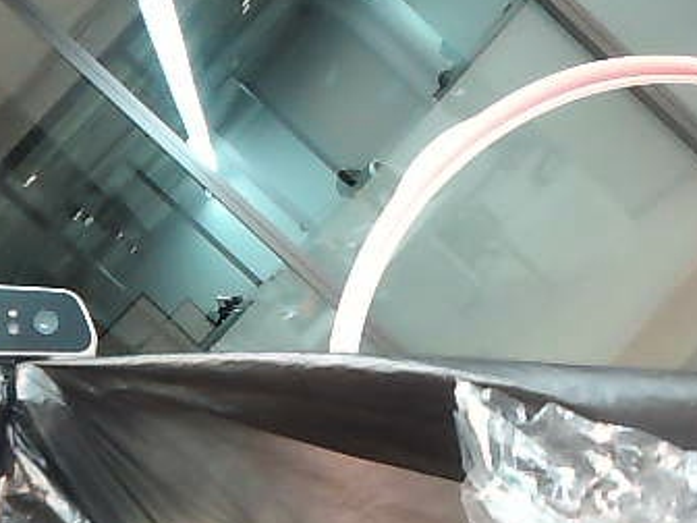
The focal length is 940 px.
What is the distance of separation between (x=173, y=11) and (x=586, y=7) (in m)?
1.381

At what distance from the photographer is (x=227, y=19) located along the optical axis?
10.912 ft

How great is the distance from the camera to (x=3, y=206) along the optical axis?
10.972ft

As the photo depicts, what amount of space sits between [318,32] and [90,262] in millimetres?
1146

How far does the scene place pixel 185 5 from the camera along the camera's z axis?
10.870 feet

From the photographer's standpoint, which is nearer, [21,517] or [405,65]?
[21,517]

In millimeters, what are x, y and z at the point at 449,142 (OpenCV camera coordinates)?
(47, -56, 456)

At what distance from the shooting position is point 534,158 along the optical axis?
2931mm

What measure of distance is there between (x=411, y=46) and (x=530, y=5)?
511 millimetres

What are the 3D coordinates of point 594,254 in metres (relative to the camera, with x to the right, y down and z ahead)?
(0.745, -0.020, 2.933)

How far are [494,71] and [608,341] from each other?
886 mm

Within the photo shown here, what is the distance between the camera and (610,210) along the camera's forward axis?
294.2cm

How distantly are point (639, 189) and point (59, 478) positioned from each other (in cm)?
291.8

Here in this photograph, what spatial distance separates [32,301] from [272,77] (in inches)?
121.03

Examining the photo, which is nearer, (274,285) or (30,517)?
(30,517)

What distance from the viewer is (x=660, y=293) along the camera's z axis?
9.666 ft

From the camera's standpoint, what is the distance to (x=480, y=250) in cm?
291.0

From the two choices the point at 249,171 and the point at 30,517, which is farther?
the point at 249,171

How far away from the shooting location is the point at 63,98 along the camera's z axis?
3.329 metres

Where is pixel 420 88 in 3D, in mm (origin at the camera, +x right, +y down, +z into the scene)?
(243, -592, 3299)

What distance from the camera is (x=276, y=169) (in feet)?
10.669
